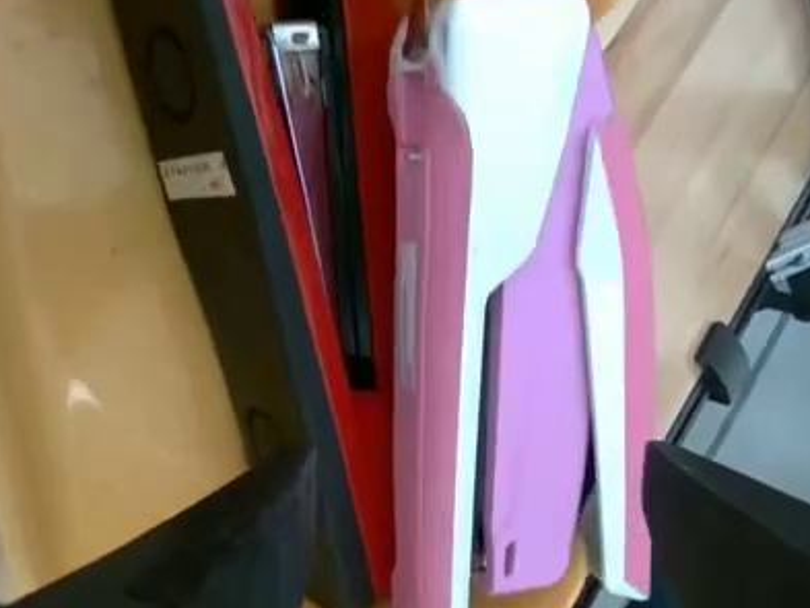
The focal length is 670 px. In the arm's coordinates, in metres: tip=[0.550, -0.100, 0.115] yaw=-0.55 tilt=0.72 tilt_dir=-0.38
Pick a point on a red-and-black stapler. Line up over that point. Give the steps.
Red-and-black stapler: pixel (318, 293)
Spot straight below the gripper: (258, 379)
Offset right in the image ≈ 0.010 m
Offset up in the image ≈ 0.022 m
Image right, in the arm's axes = (cos(yaw), sin(yaw)) = (cos(-0.55), sin(-0.55)) = (0.853, -0.523)
Image up, in the arm's axes = (-sin(yaw), cos(yaw)) = (0.523, 0.853)
Move = offset right × image right + offset up × image up = 0.010 × (0.853, -0.523) + 0.022 × (0.523, 0.853) = (0.020, 0.014) m
New position = tip + move = (0.550, -0.100) + (0.020, 0.014) = (0.570, -0.086) m
Length of the move = √(0.020² + 0.014²) = 0.024 m
Lined up to begin with (within 0.02 m)? 0.024 ≥ 0.02, so no
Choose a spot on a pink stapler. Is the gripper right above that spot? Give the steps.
Pink stapler: pixel (503, 314)
Spot straight below the gripper: (258, 379)
Offset right in the image ≈ 0.041 m
Offset up in the image ≈ 0.018 m
Image right, in the arm's axes = (cos(yaw), sin(yaw)) = (cos(-0.55), sin(-0.55)) = (0.853, -0.523)
Image up, in the arm's axes = (-sin(yaw), cos(yaw)) = (0.523, 0.853)
Move = offset right × image right + offset up × image up = 0.041 × (0.853, -0.523) + 0.018 × (0.523, 0.853) = (0.044, -0.006) m
New position = tip + move = (0.550, -0.100) + (0.044, -0.006) = (0.594, -0.106) m
Length of the move = √(0.044² + (-0.006)²) = 0.044 m
Lined up (within 0.02 m)? 0.044 ≥ 0.02, so no
